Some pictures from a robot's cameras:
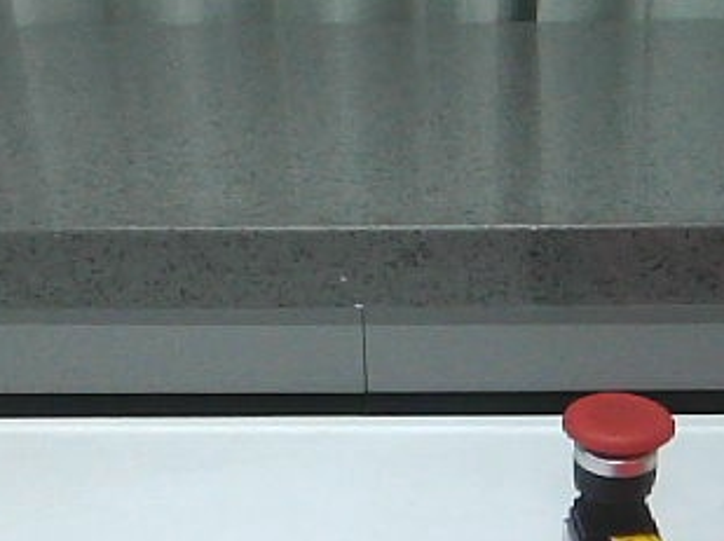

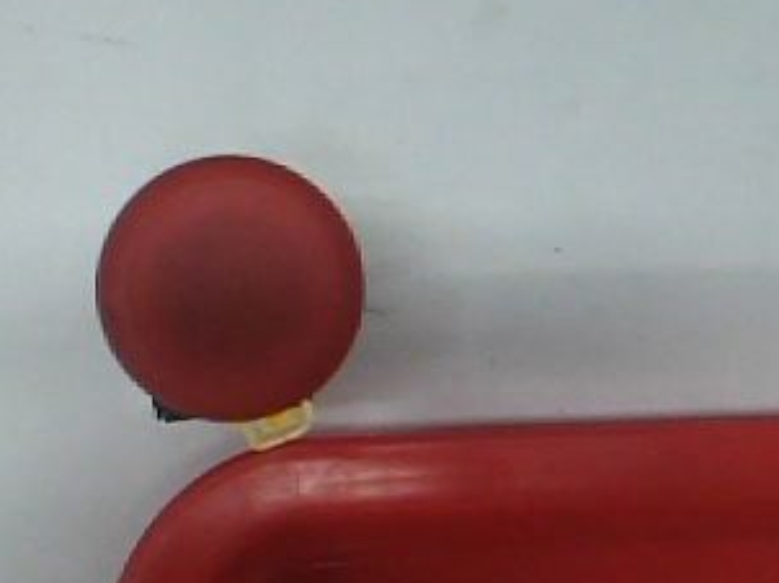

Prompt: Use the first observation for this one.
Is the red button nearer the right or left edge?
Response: right

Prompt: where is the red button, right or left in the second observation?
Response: left

